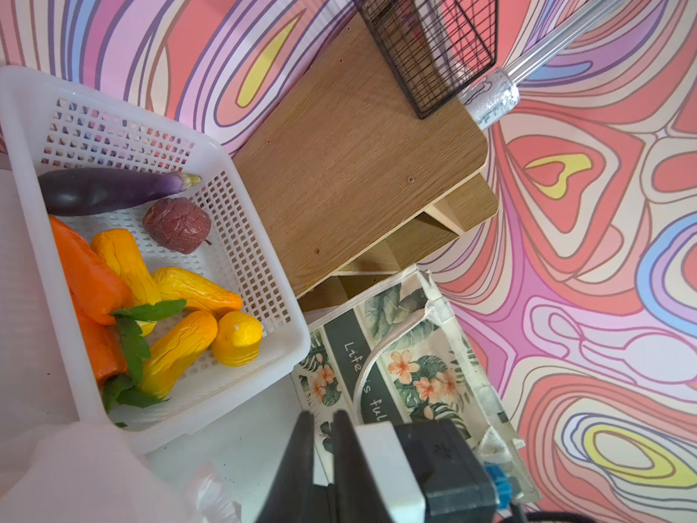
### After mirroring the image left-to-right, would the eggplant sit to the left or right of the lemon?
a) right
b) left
a)

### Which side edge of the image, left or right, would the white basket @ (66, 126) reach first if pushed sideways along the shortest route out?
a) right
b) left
b)

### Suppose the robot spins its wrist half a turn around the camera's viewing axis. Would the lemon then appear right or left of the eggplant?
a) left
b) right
a)

